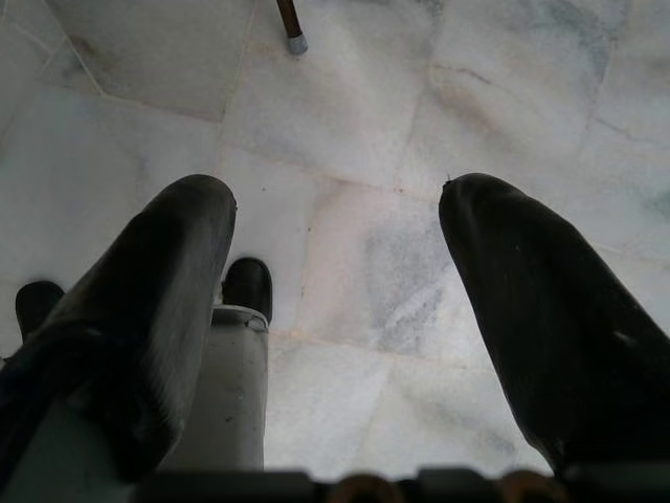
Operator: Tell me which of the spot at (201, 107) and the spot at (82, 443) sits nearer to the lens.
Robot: Going with the spot at (82, 443).
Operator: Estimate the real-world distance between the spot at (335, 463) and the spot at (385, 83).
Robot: Roughly 23.6 inches.
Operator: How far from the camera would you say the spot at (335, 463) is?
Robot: Roughly 26.5 inches.
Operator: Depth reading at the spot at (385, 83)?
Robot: I'd estimate 25.0 inches.
